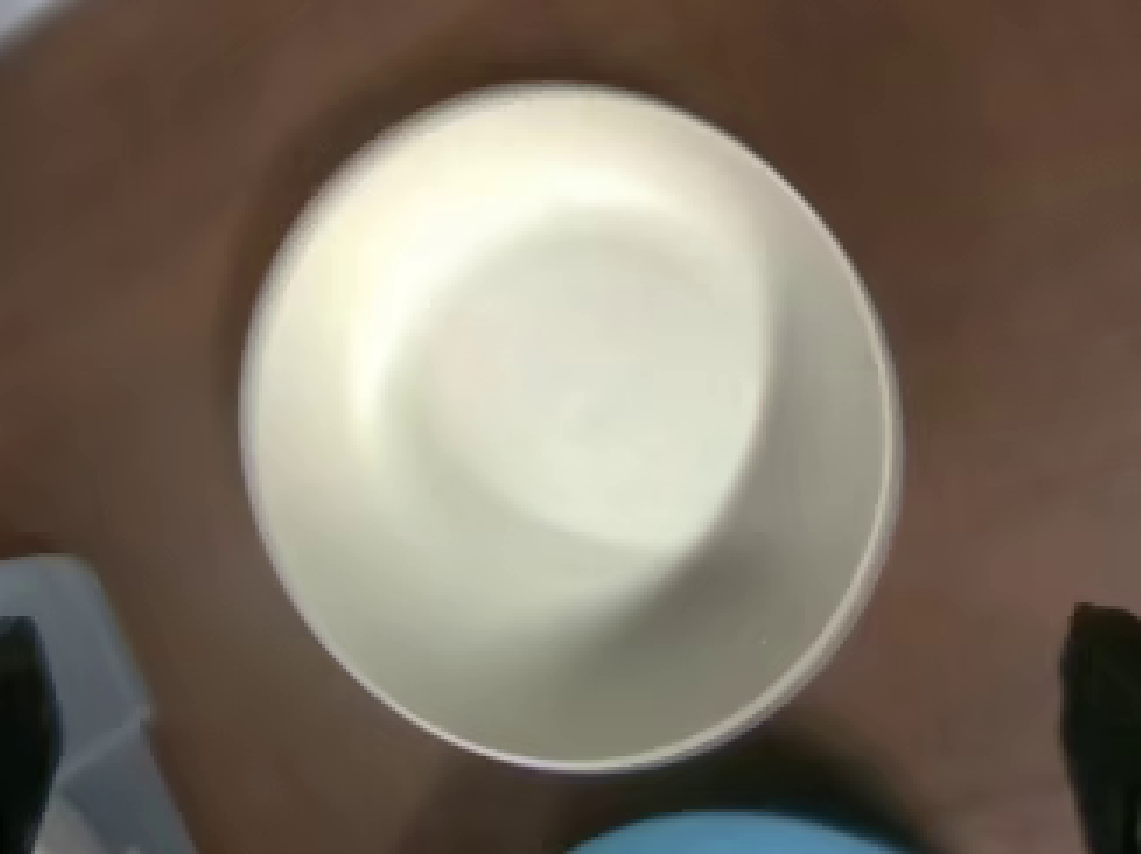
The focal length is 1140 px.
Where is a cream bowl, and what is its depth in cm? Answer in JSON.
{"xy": [568, 421], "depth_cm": 38.5}
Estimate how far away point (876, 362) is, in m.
0.33
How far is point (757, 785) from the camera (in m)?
0.36
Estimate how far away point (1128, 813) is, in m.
0.08
